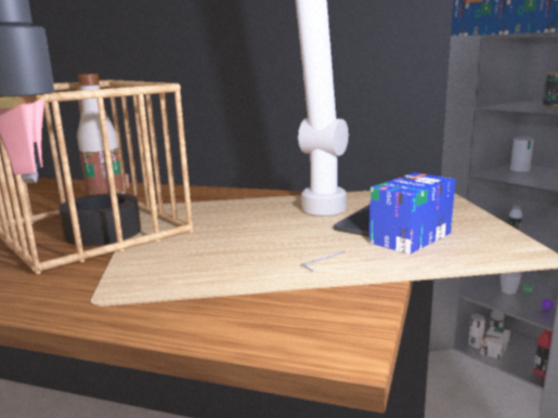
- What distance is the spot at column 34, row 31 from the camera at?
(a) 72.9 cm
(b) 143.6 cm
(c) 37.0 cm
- (c) 37.0 cm
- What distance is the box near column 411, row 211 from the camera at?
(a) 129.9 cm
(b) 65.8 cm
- (b) 65.8 cm
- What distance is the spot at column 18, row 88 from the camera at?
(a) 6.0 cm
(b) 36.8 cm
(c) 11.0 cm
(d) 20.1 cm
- (b) 36.8 cm
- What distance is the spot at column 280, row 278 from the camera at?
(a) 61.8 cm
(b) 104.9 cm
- (a) 61.8 cm
